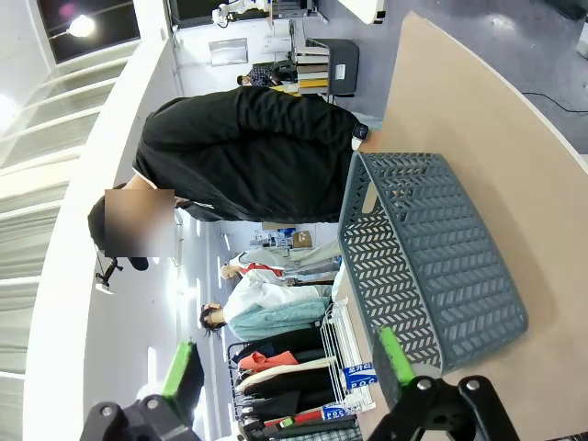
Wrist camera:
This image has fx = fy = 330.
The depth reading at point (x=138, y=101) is 2.988m.
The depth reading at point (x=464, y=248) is 0.369m.
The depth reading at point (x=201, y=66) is 4.555m.
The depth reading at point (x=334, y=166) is 0.872m.
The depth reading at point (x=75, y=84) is 3.583m.
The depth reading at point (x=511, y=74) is 0.968m.
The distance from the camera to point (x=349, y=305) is 1.094m.
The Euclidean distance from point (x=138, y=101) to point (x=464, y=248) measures 3.443m.
